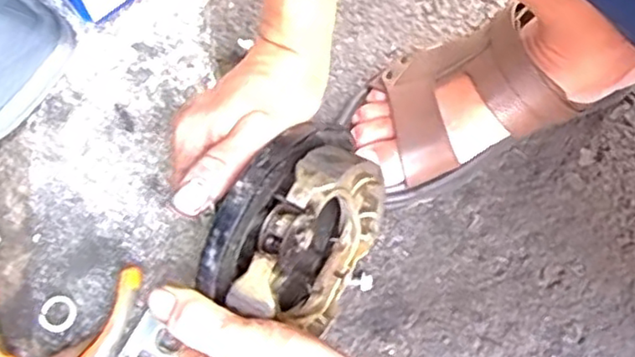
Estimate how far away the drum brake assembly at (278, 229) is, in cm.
39.2
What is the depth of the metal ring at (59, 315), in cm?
45.9
